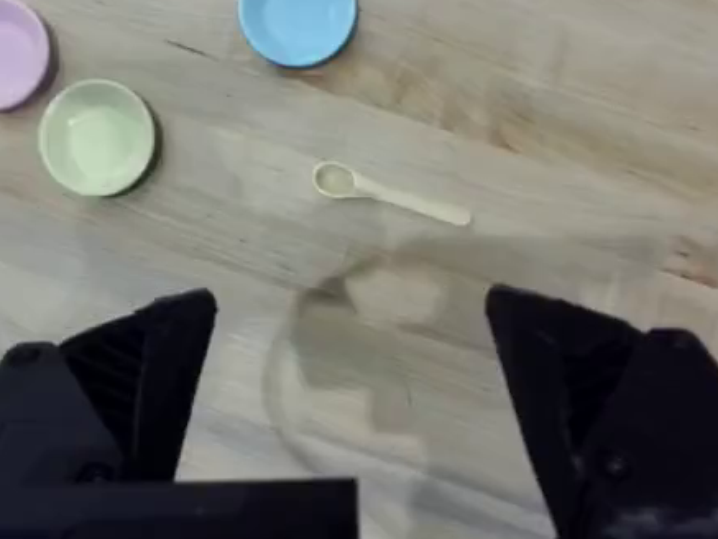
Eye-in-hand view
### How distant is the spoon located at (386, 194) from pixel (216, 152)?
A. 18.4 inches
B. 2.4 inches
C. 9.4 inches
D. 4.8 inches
D

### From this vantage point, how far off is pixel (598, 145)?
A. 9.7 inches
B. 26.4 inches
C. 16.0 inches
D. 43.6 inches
C

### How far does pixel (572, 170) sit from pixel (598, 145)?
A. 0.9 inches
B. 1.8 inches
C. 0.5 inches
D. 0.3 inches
A

